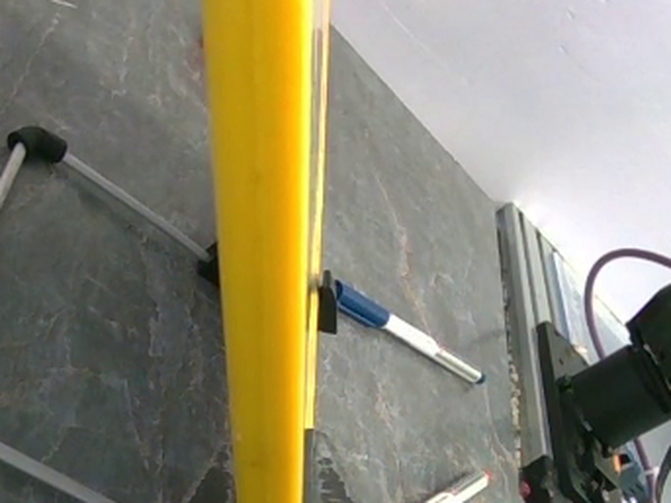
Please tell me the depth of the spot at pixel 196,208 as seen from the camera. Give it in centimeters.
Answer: The depth is 42 centimeters.
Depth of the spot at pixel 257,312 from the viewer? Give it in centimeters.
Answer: The depth is 7 centimeters.
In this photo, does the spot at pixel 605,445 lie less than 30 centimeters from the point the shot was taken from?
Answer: no
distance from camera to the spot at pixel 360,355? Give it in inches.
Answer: 18 inches from the camera.
